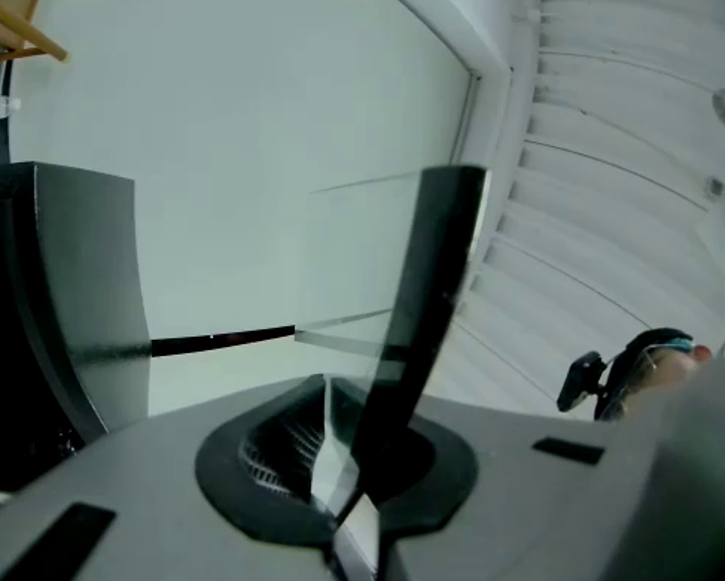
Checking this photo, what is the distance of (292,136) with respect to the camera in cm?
67.1

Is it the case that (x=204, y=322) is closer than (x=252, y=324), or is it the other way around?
(x=204, y=322)

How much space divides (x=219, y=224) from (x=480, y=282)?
174.4cm

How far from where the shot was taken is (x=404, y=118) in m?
0.918

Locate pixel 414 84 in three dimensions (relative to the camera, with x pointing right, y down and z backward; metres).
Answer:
(0.292, -0.992, -0.838)

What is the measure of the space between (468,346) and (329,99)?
1.902 meters

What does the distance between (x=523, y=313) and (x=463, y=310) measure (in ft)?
1.515

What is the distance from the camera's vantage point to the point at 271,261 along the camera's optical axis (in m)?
0.909

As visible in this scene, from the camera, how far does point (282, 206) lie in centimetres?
80.4

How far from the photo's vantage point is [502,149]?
1204 millimetres

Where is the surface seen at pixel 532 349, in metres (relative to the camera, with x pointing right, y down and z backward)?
(1.200, 0.431, -1.423)

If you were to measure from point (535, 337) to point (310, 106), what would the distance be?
1.870 m

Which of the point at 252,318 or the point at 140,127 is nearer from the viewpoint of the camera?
the point at 140,127

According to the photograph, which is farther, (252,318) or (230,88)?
(252,318)

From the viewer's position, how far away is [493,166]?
49.36 inches

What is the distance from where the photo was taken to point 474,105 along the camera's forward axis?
3.721 feet

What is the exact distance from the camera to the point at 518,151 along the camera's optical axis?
1.240 m

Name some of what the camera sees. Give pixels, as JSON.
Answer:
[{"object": "shelf", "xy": [429, 288]}]
